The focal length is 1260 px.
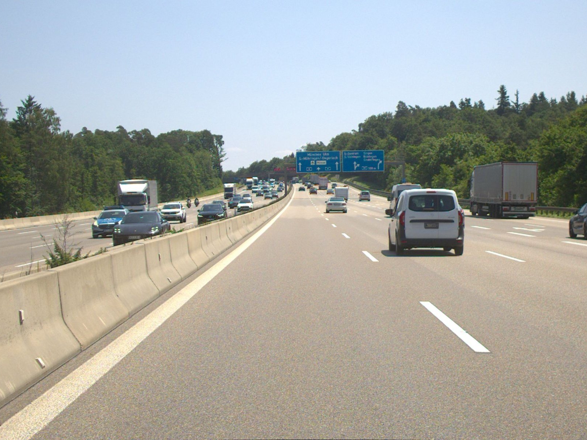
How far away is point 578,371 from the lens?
1118 cm

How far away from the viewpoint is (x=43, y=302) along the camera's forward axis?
11164mm

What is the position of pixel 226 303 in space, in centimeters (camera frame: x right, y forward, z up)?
(-96, 1803, -119)

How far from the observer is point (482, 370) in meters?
11.3

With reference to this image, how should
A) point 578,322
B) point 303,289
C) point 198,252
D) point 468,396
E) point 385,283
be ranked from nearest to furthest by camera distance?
point 468,396 → point 578,322 → point 303,289 → point 385,283 → point 198,252

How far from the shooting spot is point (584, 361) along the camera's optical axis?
467 inches

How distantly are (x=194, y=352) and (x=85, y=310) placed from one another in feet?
4.63

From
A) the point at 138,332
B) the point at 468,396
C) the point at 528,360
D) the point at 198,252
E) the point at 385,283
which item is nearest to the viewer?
the point at 468,396

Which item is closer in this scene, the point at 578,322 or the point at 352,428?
the point at 352,428

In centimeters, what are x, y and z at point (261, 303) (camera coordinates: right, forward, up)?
(-46, 1813, -120)

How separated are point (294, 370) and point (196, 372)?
0.87 meters

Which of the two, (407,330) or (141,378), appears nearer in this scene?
(141,378)

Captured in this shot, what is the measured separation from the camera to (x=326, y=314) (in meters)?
16.5

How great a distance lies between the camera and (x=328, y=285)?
71.6 ft

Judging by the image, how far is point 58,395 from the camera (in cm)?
982

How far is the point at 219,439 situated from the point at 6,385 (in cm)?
203

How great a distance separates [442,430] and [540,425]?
71 centimetres

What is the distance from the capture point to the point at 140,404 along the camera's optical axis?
9.32 meters

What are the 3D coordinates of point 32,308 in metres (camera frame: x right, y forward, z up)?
(-2.22, 10.74, -0.75)

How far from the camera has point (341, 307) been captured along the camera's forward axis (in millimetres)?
17507

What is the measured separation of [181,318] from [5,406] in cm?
703

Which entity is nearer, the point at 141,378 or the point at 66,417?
the point at 66,417

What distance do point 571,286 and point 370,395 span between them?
1252 cm
